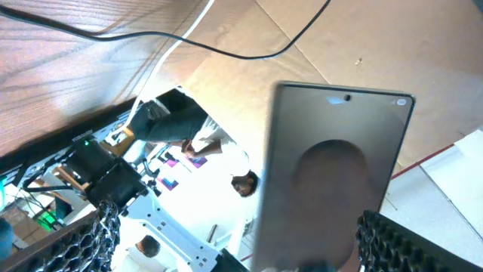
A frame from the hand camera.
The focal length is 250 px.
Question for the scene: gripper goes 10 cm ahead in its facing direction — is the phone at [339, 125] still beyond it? No
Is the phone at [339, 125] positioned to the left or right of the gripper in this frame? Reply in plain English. With the gripper as reference, the phone at [339, 125] sits to the right.
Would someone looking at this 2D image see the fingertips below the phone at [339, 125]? Yes.
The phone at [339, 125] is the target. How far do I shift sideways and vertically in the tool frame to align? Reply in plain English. To line the gripper up with the phone at [339, 125] in its own frame, it should move 4.9 cm right and 2.3 cm up.
